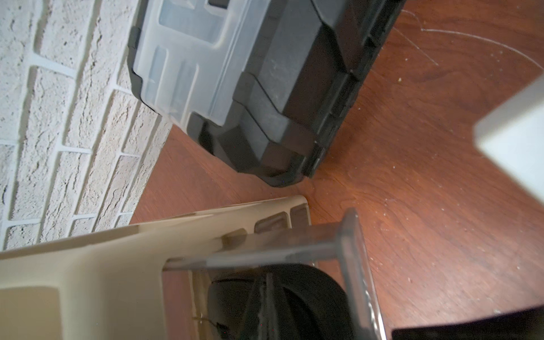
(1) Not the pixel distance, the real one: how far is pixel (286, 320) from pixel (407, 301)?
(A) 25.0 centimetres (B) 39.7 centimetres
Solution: A
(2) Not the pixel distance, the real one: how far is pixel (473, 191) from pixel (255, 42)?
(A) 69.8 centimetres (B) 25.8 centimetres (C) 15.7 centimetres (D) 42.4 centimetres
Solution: B
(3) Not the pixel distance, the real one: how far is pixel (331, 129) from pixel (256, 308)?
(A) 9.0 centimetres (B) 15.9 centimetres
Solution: B
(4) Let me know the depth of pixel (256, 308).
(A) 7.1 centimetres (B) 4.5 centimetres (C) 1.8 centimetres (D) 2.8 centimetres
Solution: A
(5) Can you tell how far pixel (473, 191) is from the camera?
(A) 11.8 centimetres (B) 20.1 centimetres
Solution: B
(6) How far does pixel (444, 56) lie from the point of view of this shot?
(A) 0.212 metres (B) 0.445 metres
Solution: A
